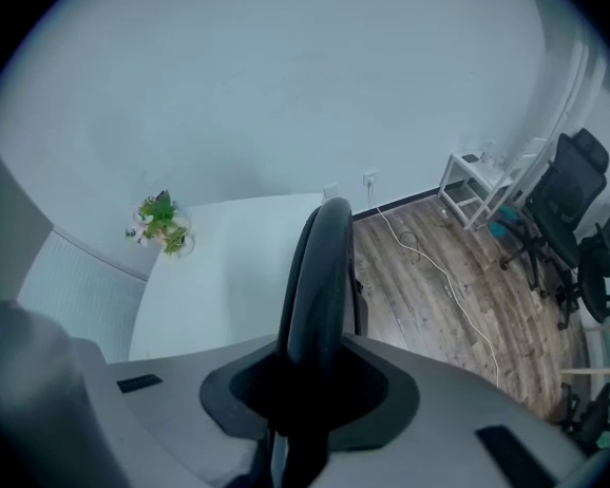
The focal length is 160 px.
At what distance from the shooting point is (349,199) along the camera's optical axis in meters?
1.03

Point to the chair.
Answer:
(566, 188)

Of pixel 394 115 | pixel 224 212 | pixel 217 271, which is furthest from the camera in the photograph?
pixel 394 115

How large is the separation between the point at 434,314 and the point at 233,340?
3.584ft

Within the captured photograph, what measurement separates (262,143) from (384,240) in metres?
0.99

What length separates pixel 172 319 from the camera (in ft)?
1.11

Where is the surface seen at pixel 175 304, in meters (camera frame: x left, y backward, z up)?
(0.362, -0.359, -0.162)

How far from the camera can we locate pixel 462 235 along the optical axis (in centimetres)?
92.5

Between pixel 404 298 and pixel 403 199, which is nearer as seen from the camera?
pixel 404 298

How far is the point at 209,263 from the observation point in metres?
0.39

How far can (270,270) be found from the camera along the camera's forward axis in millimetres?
325

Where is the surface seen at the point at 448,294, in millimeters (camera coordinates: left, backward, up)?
(-933, -781, -317)

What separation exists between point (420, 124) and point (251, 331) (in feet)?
3.84

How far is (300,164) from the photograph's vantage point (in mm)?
759

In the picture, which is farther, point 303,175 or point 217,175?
point 303,175

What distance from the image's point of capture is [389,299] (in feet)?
2.91

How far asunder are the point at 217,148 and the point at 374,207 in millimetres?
1075

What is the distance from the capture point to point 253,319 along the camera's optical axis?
28.1 centimetres
